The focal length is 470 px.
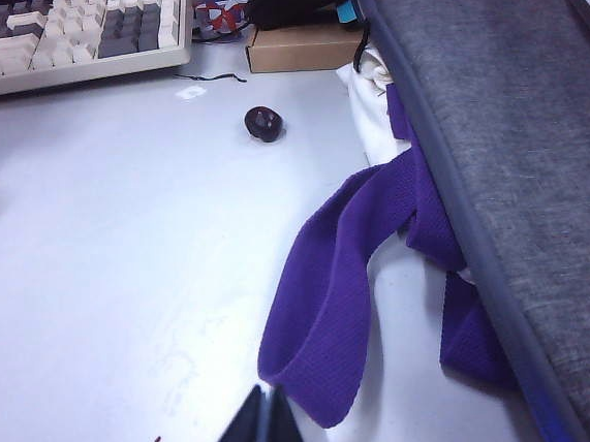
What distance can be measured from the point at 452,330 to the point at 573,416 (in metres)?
0.092

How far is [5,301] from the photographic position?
0.284 m

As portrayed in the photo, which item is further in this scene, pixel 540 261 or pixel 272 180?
pixel 272 180

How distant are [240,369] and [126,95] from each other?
343 millimetres

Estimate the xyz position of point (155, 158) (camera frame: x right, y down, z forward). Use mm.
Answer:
(-114, -51, 387)

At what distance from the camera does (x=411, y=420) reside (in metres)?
0.210

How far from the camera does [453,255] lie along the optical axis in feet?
0.777

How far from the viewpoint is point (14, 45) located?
46.9 cm

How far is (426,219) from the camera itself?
0.230 m

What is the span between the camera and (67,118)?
1.476 feet

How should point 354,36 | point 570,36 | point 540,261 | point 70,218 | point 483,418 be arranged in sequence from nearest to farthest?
point 540,261
point 483,418
point 570,36
point 70,218
point 354,36

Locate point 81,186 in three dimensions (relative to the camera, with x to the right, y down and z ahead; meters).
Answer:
(-0.163, -0.026, 0.365)

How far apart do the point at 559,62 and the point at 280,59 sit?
29.4cm

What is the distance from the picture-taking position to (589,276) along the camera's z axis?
176 millimetres

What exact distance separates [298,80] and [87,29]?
22.2 centimetres

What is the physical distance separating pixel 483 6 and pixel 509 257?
0.592 feet

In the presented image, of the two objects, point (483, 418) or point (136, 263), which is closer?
point (483, 418)

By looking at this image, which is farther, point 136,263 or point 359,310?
point 136,263

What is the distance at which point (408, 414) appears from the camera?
0.213m

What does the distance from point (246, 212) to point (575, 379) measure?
223 millimetres

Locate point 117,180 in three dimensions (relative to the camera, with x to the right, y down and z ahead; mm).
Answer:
(-137, -32, 367)

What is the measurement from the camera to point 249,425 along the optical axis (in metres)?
0.086

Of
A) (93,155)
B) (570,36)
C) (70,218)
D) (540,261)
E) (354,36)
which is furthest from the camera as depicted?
(354,36)
